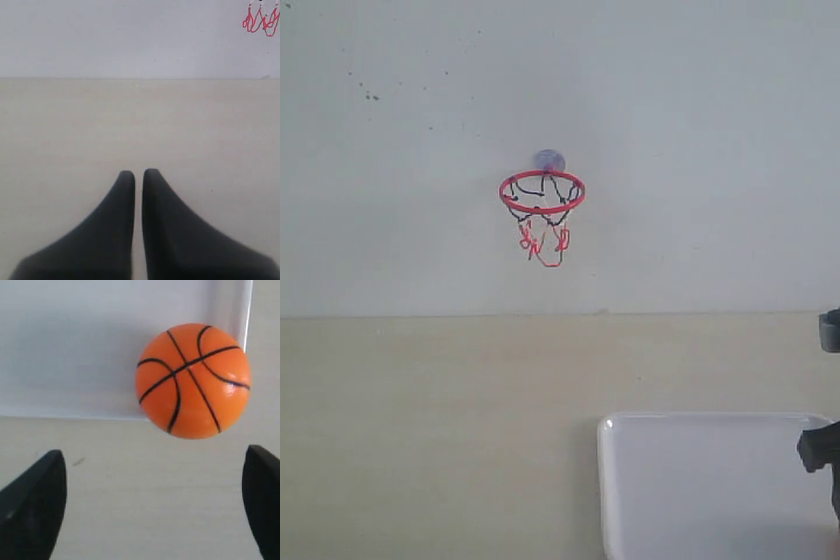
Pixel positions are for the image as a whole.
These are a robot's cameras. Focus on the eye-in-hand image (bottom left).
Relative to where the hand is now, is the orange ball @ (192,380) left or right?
right

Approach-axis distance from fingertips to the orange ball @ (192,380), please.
39 mm

